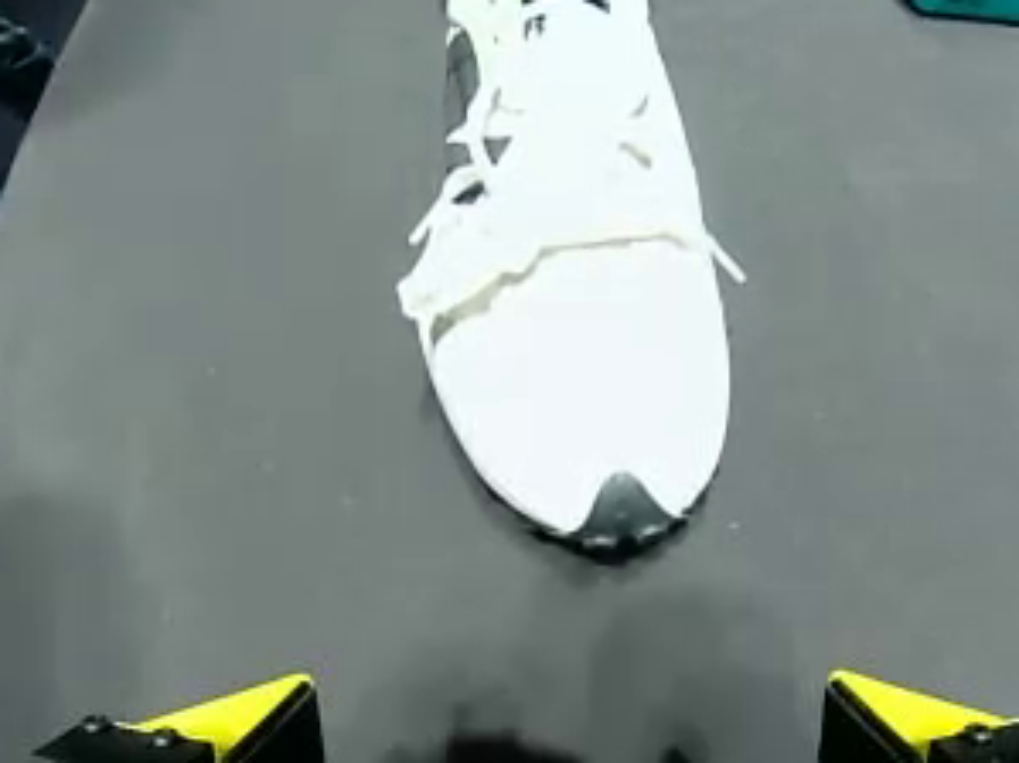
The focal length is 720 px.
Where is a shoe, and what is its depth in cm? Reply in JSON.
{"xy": [564, 257], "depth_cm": 21.4}
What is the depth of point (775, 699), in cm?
22.1
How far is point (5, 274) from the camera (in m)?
0.308
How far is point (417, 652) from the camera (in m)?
0.229
